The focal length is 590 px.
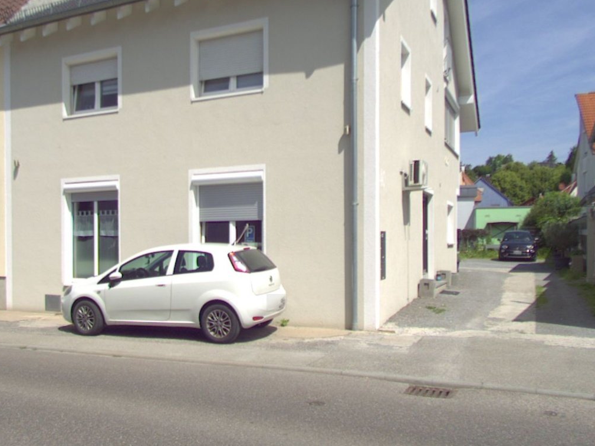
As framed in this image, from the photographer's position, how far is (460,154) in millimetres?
20879

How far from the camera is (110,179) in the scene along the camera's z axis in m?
11.8

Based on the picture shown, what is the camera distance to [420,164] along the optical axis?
1153 centimetres

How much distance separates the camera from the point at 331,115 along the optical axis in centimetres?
1009

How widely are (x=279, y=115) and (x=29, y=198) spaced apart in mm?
6182

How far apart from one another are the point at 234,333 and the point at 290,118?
3843 mm

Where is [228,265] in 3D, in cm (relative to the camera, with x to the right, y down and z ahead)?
(-104, 62, 878)

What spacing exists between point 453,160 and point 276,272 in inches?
445

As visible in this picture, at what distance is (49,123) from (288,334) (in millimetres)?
7244

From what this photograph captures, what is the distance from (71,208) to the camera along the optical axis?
40.3 feet

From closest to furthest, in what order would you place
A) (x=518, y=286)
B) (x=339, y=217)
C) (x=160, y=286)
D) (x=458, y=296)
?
1. (x=160, y=286)
2. (x=339, y=217)
3. (x=458, y=296)
4. (x=518, y=286)

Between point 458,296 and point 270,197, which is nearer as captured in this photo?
point 270,197

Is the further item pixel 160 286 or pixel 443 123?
pixel 443 123

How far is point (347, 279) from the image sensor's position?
9936mm

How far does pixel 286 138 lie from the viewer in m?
10.4

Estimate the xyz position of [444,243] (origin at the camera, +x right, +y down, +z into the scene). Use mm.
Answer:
(4068, 578, 17222)

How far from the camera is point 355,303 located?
987 centimetres

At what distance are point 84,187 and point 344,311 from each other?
19.8ft

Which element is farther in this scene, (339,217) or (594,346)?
(339,217)

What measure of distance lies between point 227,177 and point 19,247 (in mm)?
5523

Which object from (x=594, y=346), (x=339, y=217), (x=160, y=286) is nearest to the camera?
(x=594, y=346)

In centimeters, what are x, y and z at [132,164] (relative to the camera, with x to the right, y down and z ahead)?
(-330, -116, 1154)

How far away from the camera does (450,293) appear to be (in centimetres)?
1411
